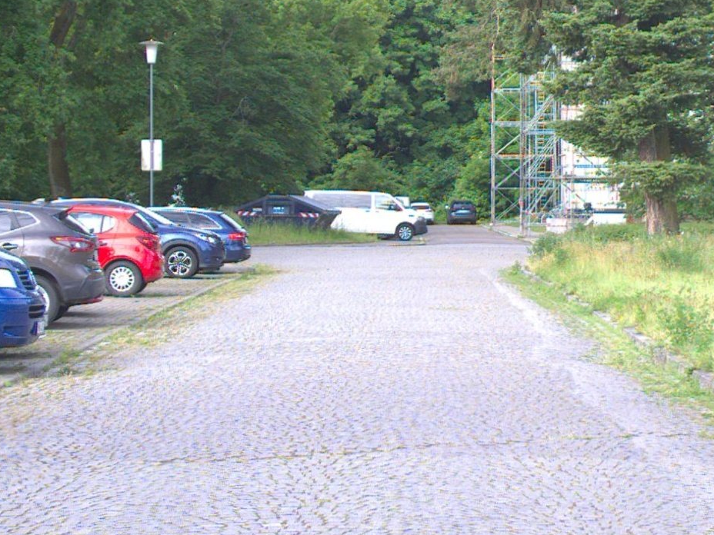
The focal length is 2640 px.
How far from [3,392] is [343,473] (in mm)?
7921

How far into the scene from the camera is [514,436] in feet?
56.5

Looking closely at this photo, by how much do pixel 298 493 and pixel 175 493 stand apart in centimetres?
68

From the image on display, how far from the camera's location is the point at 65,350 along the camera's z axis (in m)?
28.4

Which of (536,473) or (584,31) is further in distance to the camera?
(584,31)

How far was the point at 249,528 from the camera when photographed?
485 inches

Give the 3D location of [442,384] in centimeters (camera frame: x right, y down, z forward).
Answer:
(70, 96, 2165)

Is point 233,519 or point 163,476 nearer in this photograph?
point 233,519

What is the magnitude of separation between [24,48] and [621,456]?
5943 centimetres

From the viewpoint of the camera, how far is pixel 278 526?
12285 mm

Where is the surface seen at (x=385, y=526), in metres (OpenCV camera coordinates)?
(0.14, 1.19, 12.25)

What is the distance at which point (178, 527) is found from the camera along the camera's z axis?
12306 mm

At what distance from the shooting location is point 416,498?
13404 mm

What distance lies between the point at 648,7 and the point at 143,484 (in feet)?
170

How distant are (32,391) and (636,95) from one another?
43789mm

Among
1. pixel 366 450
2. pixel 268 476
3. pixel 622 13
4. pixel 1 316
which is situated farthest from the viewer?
pixel 622 13

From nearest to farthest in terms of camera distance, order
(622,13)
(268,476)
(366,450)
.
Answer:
(268,476) → (366,450) → (622,13)

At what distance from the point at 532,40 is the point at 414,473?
175 ft

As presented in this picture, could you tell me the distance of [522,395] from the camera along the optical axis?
20640 millimetres

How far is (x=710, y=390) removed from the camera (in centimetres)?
2216

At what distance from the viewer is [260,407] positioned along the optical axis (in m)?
19.4

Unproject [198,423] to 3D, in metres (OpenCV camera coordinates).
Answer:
(-1.09, 1.06, 18.18)

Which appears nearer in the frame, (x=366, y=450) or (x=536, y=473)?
(x=536, y=473)
